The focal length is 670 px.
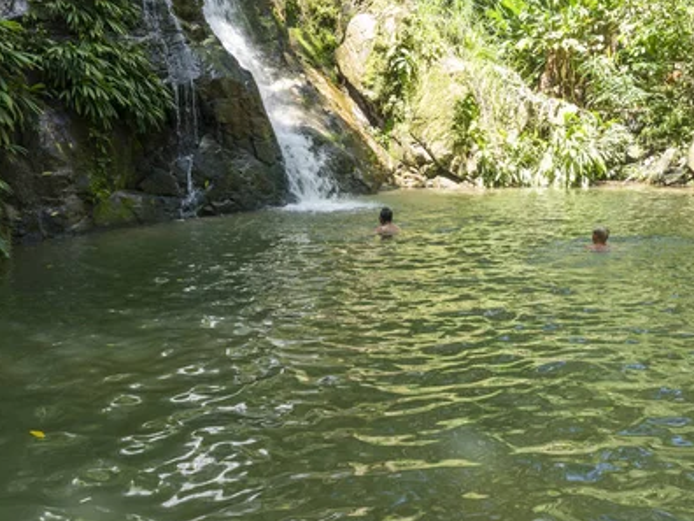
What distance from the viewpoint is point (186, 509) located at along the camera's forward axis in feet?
10.1

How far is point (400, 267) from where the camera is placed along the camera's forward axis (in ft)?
27.1

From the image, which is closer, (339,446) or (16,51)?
(339,446)

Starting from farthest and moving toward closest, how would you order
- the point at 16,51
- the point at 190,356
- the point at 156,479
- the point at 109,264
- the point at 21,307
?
the point at 16,51 → the point at 109,264 → the point at 21,307 → the point at 190,356 → the point at 156,479

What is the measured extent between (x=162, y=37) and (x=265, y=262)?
316 inches

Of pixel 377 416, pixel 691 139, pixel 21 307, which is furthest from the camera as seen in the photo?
pixel 691 139

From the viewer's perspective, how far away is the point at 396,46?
2100 cm

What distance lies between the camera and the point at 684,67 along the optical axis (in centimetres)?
2073

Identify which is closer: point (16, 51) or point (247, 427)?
point (247, 427)

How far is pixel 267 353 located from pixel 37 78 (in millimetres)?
9440

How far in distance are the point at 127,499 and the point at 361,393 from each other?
1.67 m

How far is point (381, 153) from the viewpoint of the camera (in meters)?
20.4

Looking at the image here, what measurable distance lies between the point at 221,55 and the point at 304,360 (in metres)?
11.6

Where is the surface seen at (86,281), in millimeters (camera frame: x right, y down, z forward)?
(-3011, 246, 7810)

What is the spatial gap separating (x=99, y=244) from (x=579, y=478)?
8.79 m

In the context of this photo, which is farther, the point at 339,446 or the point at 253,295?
the point at 253,295

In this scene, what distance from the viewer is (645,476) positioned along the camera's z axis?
10.7 feet

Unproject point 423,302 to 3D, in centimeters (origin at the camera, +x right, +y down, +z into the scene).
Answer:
(75, 41, 659)

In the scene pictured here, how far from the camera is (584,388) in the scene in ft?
14.3

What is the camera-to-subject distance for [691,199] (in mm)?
15032

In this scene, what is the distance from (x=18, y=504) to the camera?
3.14 meters

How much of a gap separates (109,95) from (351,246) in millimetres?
5838

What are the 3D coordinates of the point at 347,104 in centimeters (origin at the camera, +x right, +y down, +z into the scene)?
(3, -495, 2148)
